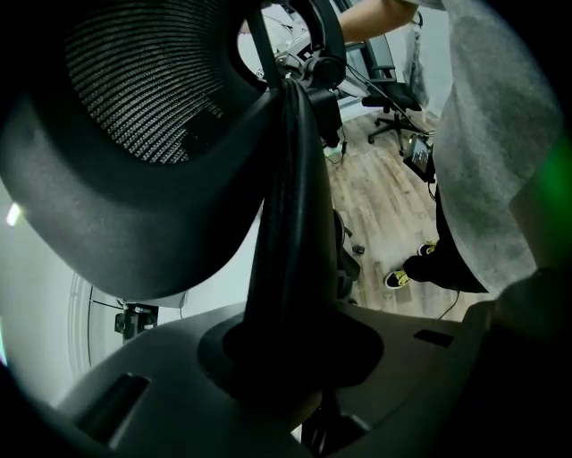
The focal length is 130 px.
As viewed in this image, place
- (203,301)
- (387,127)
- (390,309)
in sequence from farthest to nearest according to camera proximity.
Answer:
(387,127) > (390,309) > (203,301)

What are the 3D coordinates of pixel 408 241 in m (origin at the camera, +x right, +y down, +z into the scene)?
(0.856, 0.076, 0.747)

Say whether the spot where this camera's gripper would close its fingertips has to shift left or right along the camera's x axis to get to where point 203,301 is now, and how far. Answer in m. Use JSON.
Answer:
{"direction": "left", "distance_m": 0.337}

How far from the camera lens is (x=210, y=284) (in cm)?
47.6

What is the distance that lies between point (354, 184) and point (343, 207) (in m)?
0.264

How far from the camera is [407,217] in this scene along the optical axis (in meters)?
0.796

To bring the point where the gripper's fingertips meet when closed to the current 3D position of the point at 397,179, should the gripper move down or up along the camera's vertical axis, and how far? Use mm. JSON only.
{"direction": "up", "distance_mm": 491}

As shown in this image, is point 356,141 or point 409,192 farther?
point 356,141

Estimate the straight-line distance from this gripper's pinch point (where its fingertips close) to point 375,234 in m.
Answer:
1.027

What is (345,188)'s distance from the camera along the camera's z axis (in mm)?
1182

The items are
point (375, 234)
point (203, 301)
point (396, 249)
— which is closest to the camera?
point (203, 301)

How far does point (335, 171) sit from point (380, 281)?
1.118 metres

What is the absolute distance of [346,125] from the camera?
1516 mm

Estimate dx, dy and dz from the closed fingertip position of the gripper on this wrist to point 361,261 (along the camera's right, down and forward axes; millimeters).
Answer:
(538, 174, 778)

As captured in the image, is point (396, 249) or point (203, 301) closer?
point (203, 301)

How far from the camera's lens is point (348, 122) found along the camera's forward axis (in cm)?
151.8

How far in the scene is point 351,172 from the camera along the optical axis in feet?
3.958

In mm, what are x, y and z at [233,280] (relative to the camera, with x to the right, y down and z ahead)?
(-177, 171, 427)

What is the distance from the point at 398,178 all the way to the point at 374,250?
2.251ft

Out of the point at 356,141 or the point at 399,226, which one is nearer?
the point at 399,226

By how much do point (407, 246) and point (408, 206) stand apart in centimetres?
32.0

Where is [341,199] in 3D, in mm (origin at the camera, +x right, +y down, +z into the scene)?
(509, -275, 1158)

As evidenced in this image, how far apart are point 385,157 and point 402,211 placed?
2.002ft

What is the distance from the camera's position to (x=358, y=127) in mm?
1380

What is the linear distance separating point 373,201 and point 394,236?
338 millimetres

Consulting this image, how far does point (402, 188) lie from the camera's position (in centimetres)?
87.9

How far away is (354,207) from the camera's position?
1069 millimetres
